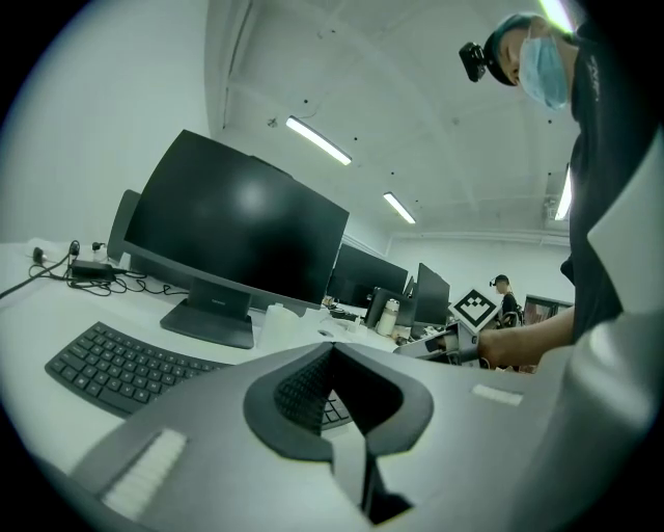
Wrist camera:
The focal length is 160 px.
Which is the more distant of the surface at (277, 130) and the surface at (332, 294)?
The surface at (277, 130)
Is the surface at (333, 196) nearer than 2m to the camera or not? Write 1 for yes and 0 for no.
0
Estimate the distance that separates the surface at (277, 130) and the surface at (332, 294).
3.46m
